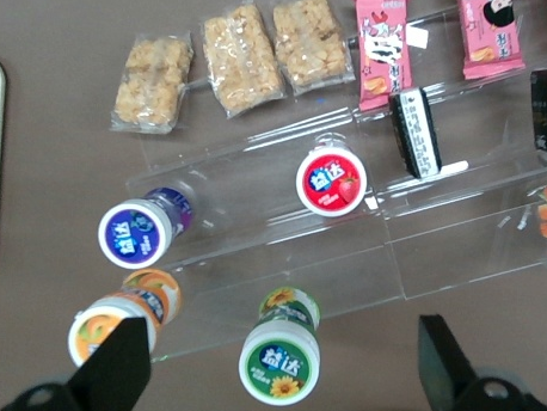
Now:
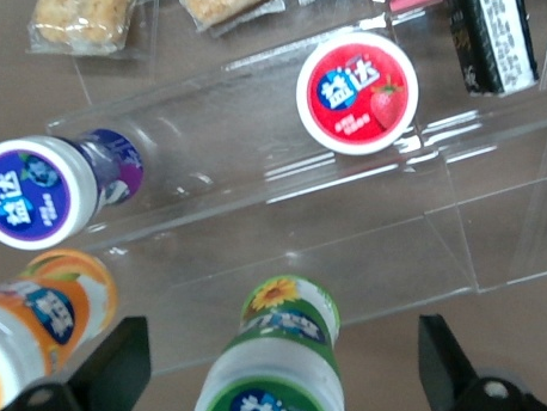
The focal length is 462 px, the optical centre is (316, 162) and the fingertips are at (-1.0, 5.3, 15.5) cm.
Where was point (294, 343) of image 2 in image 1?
[293, 323]
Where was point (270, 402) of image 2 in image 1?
[280, 352]
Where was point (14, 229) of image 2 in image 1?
[124, 256]
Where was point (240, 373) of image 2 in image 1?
[265, 337]
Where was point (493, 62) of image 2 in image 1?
[414, 161]
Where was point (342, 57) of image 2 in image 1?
[323, 162]
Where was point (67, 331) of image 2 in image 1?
[161, 316]
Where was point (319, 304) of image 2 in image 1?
[307, 304]
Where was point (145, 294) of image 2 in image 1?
[197, 297]
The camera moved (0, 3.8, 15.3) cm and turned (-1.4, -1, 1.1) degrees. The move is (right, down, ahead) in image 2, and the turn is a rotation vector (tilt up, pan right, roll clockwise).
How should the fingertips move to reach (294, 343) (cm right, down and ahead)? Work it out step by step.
In image 1: (293, 323)
Lens distortion: small
Without the rotation = (293, 323) rotated by (1.4, 1, -1.1) degrees = (304, 311)
Disparity in y = 311 - 343 = -32 px
Pixels from centre = 311 - 162 = 149 px
Depth = (focal length * move down - pixels from centre * move ahead) / disparity = (462 * 3.8 - 149 * 15.3) / (-32) = (1755.6 - 2279.7) / (-32) = -524.1 / (-32) = 16.4 cm
Right of the camera = (x - centre x) * depth / focal length = (294 - 316) * 16.4 / 462 = -0.8 cm
Down from the camera = (y - centre y) * depth / focal length = (343 - 162) * 16.4 / 462 = 6.4 cm
Offset = (right, down, depth) - fingertips = (-0.8, 6.4, 16.4) - (-1.0, 5.3, 15.5) = (0.2, 1.1, 0.9) cm
Between the fingers? maybe
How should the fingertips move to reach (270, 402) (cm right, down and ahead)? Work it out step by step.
In image 1: (280, 352)
Lens distortion: small
Without the rotation = (280, 352) rotated by (1.4, 1, -1.1) degrees = (292, 339)
Disparity in y = 339 - 402 = -63 px
Pixels from centre = 339 - 162 = 177 px
Depth = (focal length * move down - pixels from centre * move ahead) / disparity = (462 * 3.8 - 177 * 15.3) / (-63) = (1755.6 - 2708.1) / (-63) = -952.5 / (-63) = 15.1 cm
Right of the camera = (x - centre x) * depth / focal length = (270 - 316) * 15.1 / 462 = -1.5 cm
Down from the camera = (y - centre y) * depth / focal length = (402 - 162) * 15.1 / 462 = 7.8 cm
Offset = (right, down, depth) - fingertips = (-1.5, 7.8, 15.1) - (-1.0, 5.3, 15.5) = (-0.5, 2.5, -0.4) cm
Between the fingers? no
